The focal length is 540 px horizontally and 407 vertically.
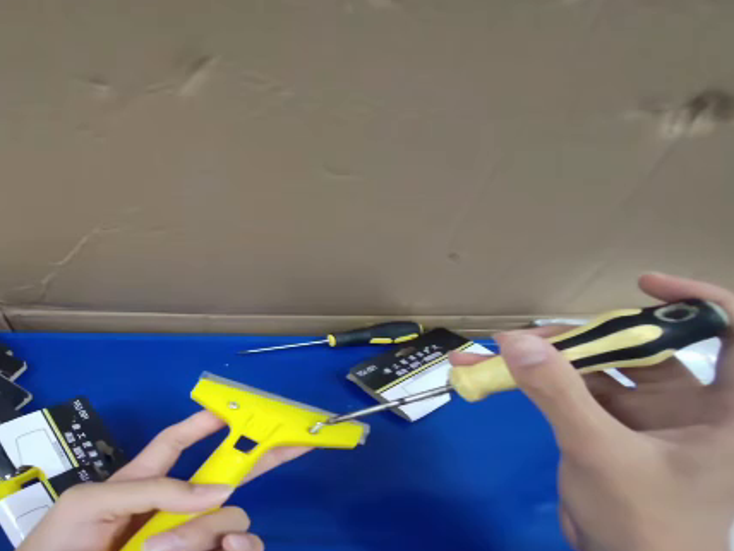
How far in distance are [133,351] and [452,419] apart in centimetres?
25.5

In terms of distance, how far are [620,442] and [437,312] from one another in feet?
0.84

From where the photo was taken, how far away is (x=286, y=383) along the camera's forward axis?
16.34 inches

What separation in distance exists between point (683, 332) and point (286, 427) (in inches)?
7.13

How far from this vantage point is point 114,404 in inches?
13.90

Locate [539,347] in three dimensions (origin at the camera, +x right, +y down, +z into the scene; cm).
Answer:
(6.7, 4.1, 25.6)

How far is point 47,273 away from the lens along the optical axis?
35.6 centimetres

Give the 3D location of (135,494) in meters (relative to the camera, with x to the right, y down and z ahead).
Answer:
(-0.101, 0.132, 0.216)

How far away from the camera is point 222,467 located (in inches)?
10.18

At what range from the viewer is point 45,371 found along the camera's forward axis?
0.37m

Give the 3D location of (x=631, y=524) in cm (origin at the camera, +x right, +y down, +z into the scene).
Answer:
(9.9, 12.9, 23.8)

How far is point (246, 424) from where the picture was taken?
29.1 centimetres

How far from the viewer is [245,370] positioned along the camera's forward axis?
0.42m

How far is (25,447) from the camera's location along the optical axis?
28.6 cm

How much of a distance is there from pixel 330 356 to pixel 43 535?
28.7 centimetres

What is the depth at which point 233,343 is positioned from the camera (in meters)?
0.45
